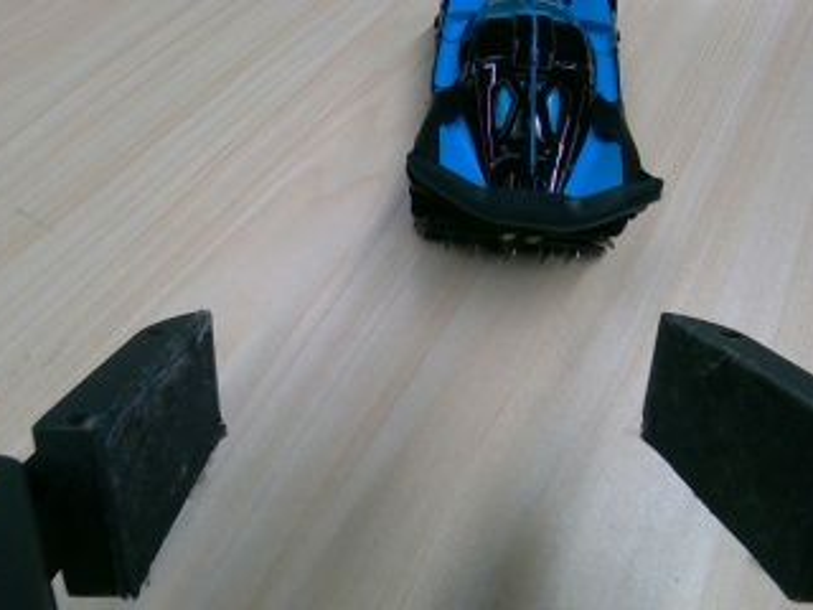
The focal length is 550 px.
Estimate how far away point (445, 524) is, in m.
0.13
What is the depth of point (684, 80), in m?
0.22
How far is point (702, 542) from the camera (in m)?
0.13
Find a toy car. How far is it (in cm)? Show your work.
Position in the image: (532, 181)
Endpoints: (423, 129), (626, 129)
Apparent size = 626 - 423 = 203 px
True size ≈ 6.0 cm
Depth = focal length · true size / apparent size = 550 · 6.0 / 203 = 16.3 cm
